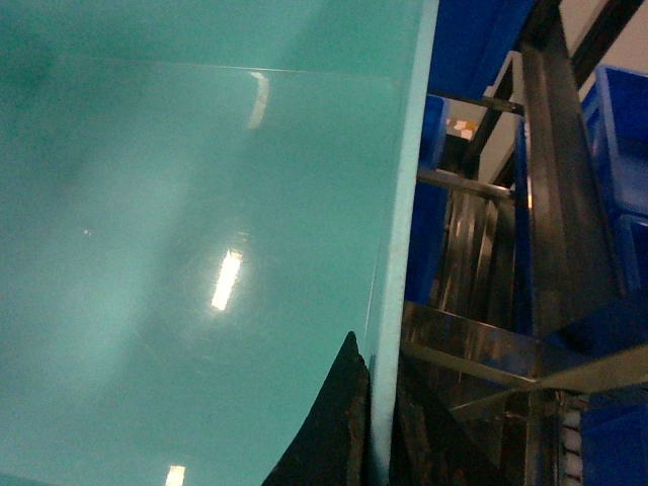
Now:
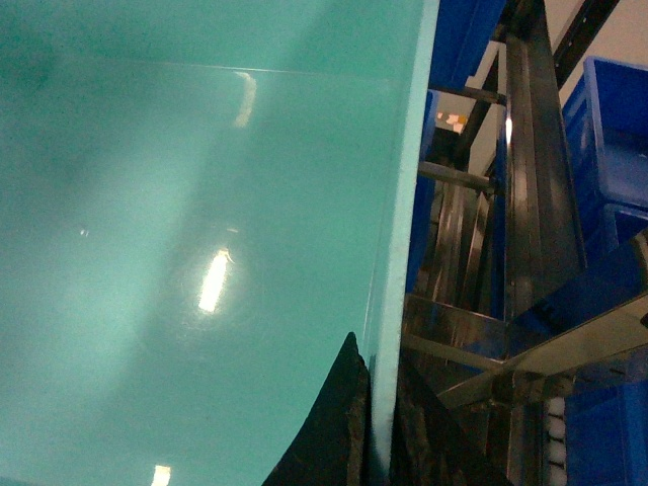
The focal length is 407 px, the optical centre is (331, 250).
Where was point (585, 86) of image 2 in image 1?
[597, 94]
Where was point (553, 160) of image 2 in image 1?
[576, 173]
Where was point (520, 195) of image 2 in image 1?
[543, 208]
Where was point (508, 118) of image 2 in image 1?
[527, 129]
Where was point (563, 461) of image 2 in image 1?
[580, 474]
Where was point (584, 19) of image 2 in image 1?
[601, 29]
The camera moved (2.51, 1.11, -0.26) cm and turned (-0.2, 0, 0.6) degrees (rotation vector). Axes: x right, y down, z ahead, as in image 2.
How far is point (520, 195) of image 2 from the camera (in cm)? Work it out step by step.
In image 1: (543, 208)
Lens distortion: small
Without the rotation = (543, 208) rotated by (0.2, 0, -0.6) degrees = (543, 204)
Shift in x = 543 - 520 = 23 px
Pixels from centre = 543 - 331 = 212 px
Depth = (focal length * move right - pixels from centre * move ahead) / shift = (407 * 2.51 - 212 * (-0.26)) / 23 = (1021.57 - (-55.12)) / 23 = 1076.69 / 23 = 46.8 cm
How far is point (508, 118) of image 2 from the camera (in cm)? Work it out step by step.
In image 1: (527, 129)
Lens distortion: small
Without the rotation = (527, 129) rotated by (0.2, 0, -0.6) degrees = (526, 125)
Shift in x = 526 - 508 = 18 px
Pixels from centre = 526 - 331 = 195 px
Depth = (focal length * move right - pixels from centre * move ahead) / shift = (407 * 2.51 - 195 * (-0.26)) / 18 = (1021.57 - (-50.7)) / 18 = 1072.27 / 18 = 59.6 cm
